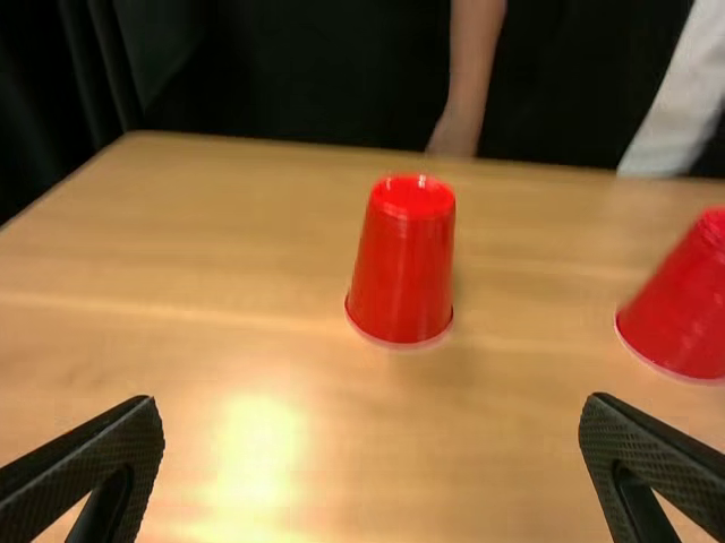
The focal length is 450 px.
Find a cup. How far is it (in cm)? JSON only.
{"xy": [399, 302], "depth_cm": 33.1}
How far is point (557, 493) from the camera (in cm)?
26.7
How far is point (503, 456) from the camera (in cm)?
28.4
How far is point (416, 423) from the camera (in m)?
0.30
